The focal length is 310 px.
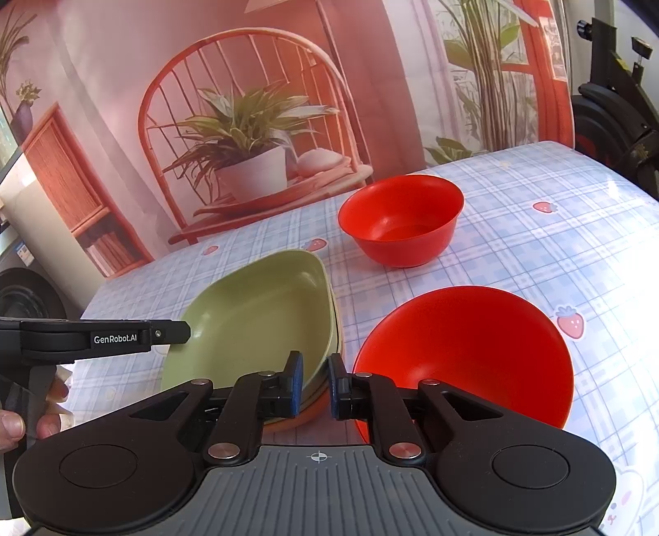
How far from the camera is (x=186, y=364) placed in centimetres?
20.7

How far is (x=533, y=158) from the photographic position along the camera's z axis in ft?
1.153

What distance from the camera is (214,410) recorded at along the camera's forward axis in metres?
0.081

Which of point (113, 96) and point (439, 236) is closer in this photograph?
point (439, 236)

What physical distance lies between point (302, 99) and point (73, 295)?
140.5 cm

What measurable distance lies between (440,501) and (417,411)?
42 mm

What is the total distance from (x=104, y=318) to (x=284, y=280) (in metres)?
0.387

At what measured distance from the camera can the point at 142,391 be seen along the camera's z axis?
0.276 m

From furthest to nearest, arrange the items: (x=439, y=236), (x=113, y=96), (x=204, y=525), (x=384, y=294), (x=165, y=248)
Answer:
(x=165, y=248)
(x=113, y=96)
(x=384, y=294)
(x=439, y=236)
(x=204, y=525)

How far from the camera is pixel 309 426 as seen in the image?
0.198m

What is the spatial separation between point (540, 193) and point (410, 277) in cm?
21.5

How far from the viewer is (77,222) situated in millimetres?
599

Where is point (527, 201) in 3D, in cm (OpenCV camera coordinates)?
(24.6, -10.0, 28.6)

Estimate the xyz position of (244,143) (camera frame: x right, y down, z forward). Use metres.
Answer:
(-0.136, -0.274, 0.530)

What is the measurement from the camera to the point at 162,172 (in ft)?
1.819

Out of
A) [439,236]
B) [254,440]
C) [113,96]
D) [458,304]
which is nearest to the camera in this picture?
[254,440]

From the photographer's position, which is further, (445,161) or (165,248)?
(165,248)

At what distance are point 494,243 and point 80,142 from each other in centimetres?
77.2

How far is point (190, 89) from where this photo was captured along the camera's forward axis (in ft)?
1.465

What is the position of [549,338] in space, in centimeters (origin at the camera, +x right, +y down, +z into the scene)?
(12.6, 2.7, 12.9)

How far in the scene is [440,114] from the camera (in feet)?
1.650

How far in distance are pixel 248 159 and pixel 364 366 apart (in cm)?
51.7
